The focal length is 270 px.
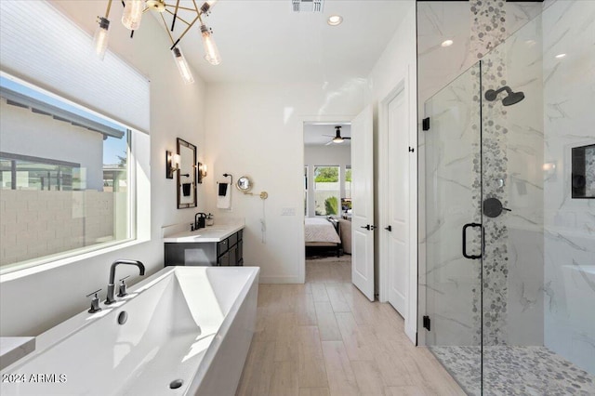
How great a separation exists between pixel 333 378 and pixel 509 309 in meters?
1.53

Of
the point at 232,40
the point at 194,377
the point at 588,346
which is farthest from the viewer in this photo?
the point at 232,40

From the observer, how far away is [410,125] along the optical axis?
2.56 metres

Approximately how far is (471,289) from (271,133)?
3.09 metres

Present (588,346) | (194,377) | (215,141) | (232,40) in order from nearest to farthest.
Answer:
1. (194,377)
2. (588,346)
3. (232,40)
4. (215,141)

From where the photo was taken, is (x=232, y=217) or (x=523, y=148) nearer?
(x=523, y=148)

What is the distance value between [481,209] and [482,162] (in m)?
0.38

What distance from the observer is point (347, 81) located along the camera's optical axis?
400 centimetres

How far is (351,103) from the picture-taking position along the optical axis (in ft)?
13.3

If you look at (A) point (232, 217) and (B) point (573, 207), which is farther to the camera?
(A) point (232, 217)

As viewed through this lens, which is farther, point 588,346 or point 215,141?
point 215,141

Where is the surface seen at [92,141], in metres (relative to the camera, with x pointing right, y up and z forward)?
(-1.47, 0.40, 1.96)

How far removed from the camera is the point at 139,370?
1.76 meters

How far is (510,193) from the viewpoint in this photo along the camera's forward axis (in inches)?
85.6

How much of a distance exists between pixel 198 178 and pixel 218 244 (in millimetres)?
1304

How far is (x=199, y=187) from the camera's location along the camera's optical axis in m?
3.80

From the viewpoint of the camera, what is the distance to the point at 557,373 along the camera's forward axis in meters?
1.96

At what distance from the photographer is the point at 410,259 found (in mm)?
2535

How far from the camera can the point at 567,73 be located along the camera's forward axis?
205 cm

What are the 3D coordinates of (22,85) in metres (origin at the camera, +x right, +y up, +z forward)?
(-1.43, 0.59, 1.43)

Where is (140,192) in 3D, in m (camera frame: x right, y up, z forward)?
(-1.41, 0.05, 2.47)

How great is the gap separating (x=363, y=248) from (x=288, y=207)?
1.22 meters

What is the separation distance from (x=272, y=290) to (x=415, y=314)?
6.33ft
